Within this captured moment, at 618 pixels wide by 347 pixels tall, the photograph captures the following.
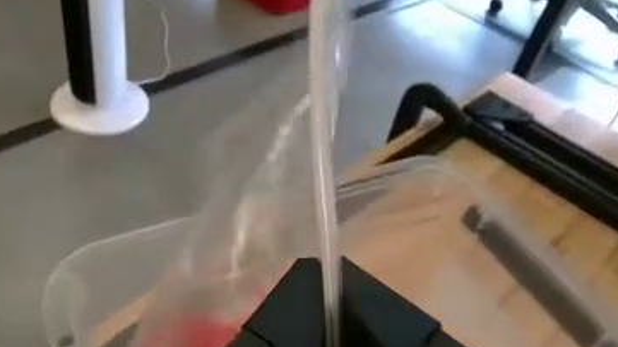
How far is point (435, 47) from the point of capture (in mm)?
2456

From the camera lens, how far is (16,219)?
132.6cm

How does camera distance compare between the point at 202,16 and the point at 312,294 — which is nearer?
the point at 312,294

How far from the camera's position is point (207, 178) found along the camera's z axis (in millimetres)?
1566

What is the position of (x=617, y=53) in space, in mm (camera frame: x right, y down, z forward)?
(1412, -551, 2702)

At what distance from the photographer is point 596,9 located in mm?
2719

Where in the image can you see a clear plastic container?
(89,294)

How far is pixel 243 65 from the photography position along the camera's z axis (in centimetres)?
204.7

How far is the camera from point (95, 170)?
1507 millimetres

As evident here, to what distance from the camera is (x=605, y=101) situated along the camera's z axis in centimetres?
235.0

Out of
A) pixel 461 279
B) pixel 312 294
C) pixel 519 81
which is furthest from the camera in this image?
pixel 519 81

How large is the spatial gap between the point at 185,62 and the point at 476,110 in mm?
1522

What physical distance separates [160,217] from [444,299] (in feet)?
3.550

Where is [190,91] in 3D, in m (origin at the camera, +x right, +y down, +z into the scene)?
(-0.407, -0.279, 1.866)

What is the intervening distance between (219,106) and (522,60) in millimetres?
1183

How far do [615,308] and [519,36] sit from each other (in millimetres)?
2402

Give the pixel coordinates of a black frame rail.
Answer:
(594, 176)

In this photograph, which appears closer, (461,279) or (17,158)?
(461,279)

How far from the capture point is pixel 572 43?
8.896 ft
